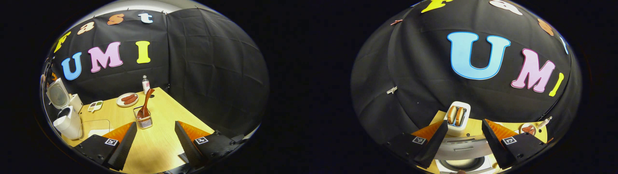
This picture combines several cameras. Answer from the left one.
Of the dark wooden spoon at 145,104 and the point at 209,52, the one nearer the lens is the dark wooden spoon at 145,104.
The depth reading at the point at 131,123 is 5.0 inches.
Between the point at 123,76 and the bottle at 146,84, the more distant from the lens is the point at 123,76.
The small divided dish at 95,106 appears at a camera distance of 22.1 inches.
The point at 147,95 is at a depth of 14.8 inches.
